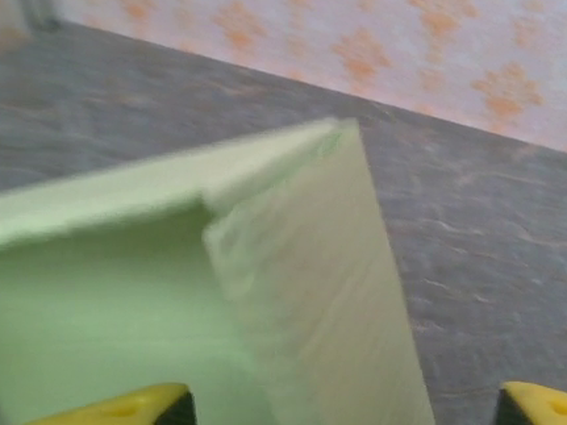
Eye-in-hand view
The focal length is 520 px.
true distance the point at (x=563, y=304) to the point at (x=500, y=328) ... 1.9 inches
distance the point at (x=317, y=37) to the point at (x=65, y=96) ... 9.8 inches
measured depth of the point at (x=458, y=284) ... 12.7 inches
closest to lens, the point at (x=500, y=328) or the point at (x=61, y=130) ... The point at (x=500, y=328)
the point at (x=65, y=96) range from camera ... 20.3 inches
